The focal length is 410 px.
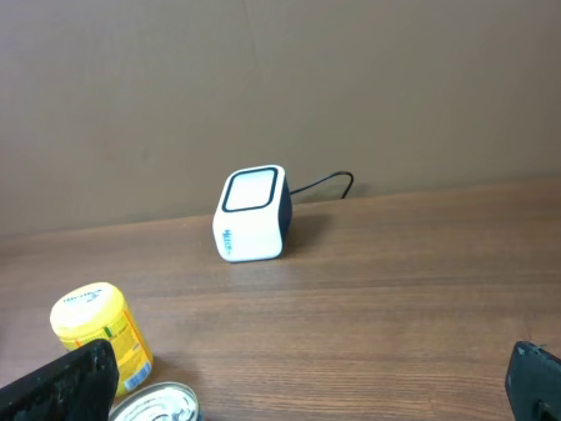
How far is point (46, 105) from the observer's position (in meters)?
0.733

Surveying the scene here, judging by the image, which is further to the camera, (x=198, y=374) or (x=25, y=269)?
(x=25, y=269)

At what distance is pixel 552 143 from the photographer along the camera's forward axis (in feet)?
1.758

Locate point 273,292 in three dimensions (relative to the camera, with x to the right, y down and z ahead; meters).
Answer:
(-0.007, 0.093, 0.461)

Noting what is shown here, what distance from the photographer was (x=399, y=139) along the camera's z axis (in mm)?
595

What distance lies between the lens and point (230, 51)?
1.996ft

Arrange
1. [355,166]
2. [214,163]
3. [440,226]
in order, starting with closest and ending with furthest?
1. [440,226]
2. [355,166]
3. [214,163]

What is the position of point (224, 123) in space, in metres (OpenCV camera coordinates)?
(-0.088, -0.141, 0.661)

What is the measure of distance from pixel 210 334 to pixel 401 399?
20.6 centimetres

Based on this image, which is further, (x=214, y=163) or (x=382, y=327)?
(x=214, y=163)

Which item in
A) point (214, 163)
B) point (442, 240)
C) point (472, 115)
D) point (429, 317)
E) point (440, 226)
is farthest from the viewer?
point (214, 163)

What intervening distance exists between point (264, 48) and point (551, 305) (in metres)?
0.485

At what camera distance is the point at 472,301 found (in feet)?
1.192

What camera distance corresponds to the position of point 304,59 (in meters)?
0.583

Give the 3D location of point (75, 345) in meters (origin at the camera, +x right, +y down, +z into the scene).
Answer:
(-0.166, 0.110, 0.342)

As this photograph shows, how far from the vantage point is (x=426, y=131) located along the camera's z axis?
57.9 centimetres

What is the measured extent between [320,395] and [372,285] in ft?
0.472

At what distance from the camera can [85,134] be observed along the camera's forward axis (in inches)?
29.12

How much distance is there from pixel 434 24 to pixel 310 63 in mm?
174

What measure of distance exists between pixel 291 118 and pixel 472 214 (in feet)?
0.984

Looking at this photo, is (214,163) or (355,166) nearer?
(355,166)

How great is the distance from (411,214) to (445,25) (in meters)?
0.252

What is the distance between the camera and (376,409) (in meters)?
0.291
